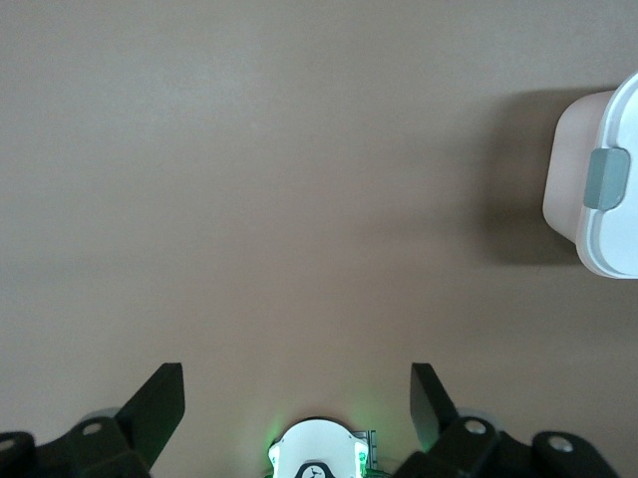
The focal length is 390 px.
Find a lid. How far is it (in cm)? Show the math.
Location: (608, 228)
Edge pixels: (607, 109), (607, 275)
Span in the image = 275 - 109 = 166 px
Real span ≈ 18.5 cm
Distance from the camera = focal length × real span / span in the image = 390 × 18.5 / 166 = 43.5 cm
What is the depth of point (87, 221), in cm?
60.0
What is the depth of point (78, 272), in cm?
62.7
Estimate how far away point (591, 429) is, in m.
0.684
